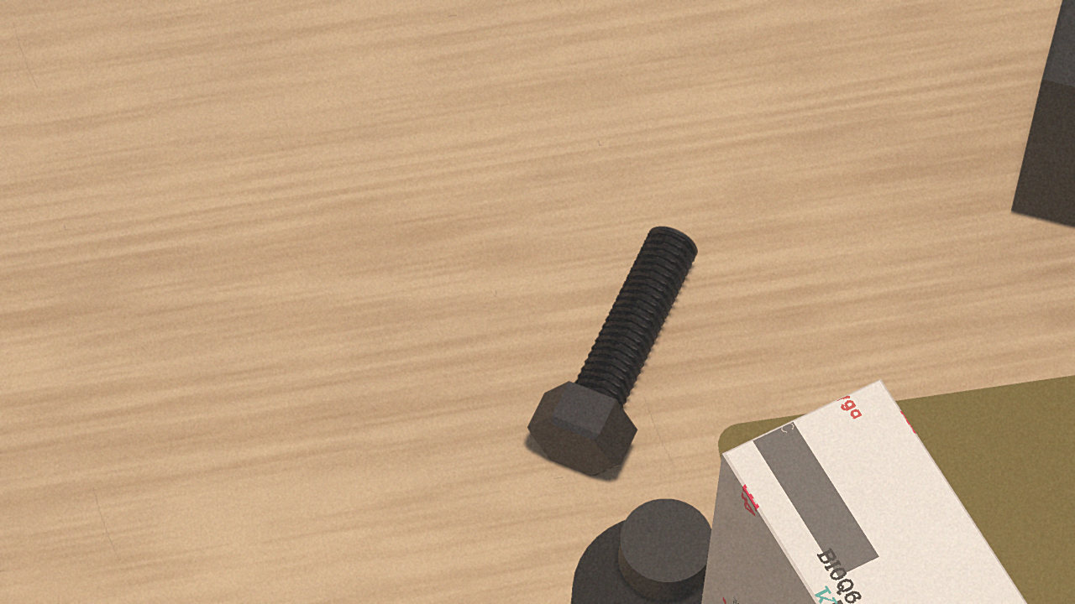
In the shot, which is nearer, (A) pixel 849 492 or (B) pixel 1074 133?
(A) pixel 849 492

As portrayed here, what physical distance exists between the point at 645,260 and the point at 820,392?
79 mm

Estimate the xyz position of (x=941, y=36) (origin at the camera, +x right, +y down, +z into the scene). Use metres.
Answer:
(0.152, -0.100, 1.679)

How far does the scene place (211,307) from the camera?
1612 mm

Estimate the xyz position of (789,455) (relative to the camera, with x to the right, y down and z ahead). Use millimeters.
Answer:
(72, 44, 1283)

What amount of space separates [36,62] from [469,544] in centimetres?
25.6

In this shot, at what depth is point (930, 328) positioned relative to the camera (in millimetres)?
1616

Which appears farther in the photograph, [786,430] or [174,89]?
[174,89]

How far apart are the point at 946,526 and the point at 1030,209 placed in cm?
38.0

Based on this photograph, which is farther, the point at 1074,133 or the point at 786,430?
the point at 1074,133

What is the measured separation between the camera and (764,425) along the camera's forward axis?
1594mm

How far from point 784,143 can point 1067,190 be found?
10.8cm

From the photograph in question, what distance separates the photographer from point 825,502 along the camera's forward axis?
1.275 m

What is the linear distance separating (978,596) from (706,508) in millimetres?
322

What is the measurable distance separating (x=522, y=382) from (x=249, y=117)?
0.492 feet

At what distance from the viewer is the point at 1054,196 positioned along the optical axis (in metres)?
1.623

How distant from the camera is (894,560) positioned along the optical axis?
1267mm

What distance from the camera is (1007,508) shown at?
158.0cm

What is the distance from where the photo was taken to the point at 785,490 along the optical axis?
50.27 inches

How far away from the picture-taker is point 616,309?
5.227 ft

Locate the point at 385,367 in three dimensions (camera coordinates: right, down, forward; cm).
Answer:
(-5.5, 2.3, 160.2)
